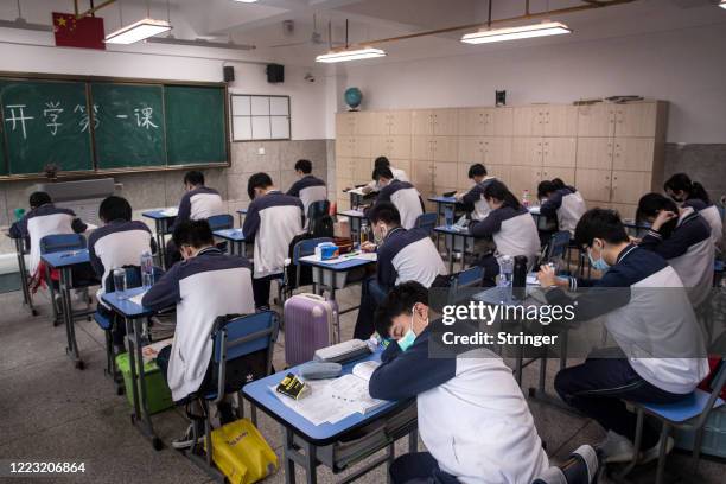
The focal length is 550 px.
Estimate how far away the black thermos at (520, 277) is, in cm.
369.9
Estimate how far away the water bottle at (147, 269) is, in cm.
386.3
